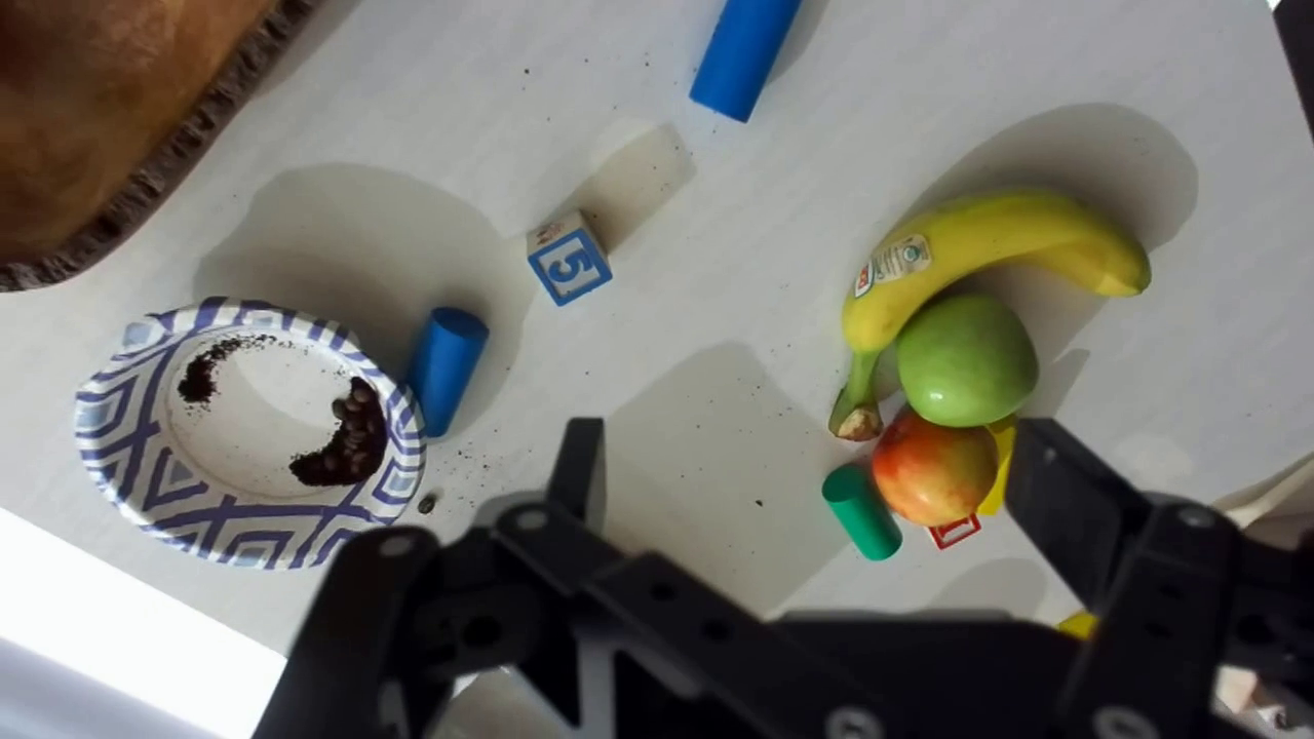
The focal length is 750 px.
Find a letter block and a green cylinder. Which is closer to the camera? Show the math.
Letter block: pixel (568, 261), depth ≈ 34.7 cm
Green cylinder: pixel (862, 511), depth ≈ 45.5 cm
Comparison: 34.7 < 45.5
Closer: letter block
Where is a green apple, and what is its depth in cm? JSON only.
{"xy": [966, 360], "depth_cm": 38.0}
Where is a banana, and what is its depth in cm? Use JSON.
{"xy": [987, 241], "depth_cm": 37.3}
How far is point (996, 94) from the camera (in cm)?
37.3
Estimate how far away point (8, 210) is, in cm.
30.6
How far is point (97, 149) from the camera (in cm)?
31.2
